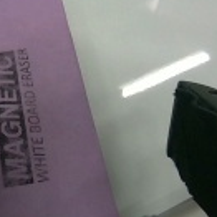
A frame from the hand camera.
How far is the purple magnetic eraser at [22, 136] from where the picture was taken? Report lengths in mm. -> 94 mm
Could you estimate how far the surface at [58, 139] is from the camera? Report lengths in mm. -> 94 mm
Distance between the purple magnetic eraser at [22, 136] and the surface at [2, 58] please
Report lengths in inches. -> 1.3 in
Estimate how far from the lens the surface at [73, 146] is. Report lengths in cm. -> 9.4 cm
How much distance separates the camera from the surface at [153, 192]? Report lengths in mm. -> 135 mm
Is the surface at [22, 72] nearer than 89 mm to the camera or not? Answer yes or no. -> no
